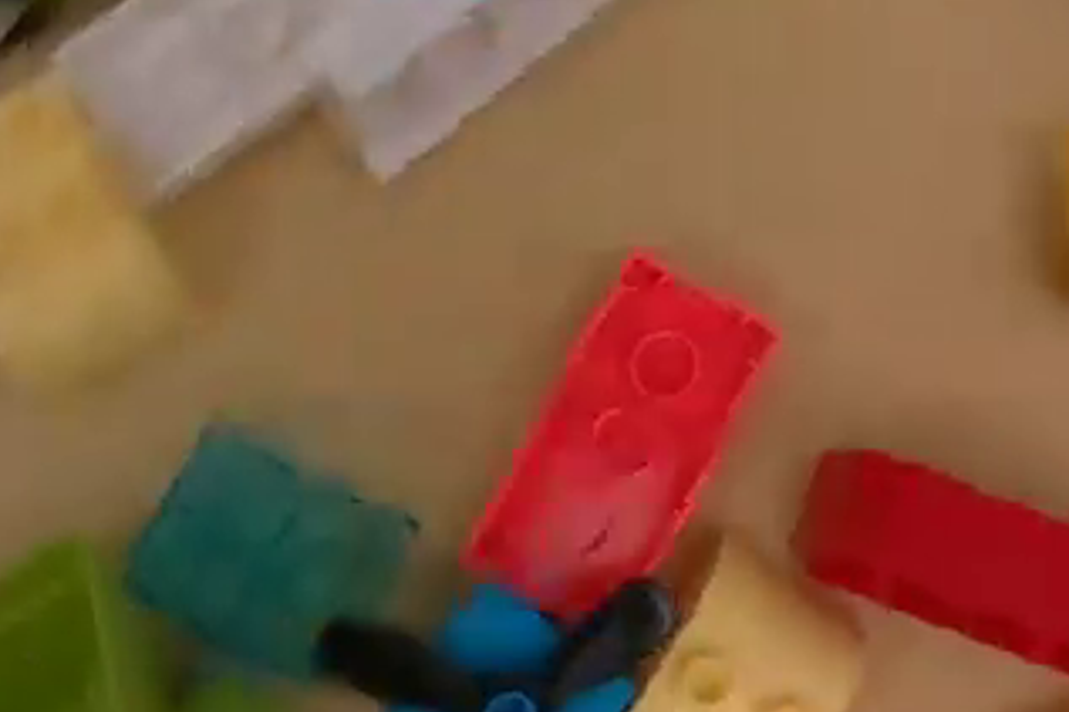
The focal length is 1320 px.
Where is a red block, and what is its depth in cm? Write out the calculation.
Position in the image: (891, 528)
Edges: (973, 636), (1021, 506)
Span in the image = √((1021 - 973)² + (636 - 506)²) = 139 px
Real span ≈ 2.4 cm
Depth = focal length · real span / span in the image = 1320 · 2.4 / 139 = 22.8 cm
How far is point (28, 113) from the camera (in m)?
0.224
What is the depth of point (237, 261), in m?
0.248
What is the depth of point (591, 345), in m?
0.240
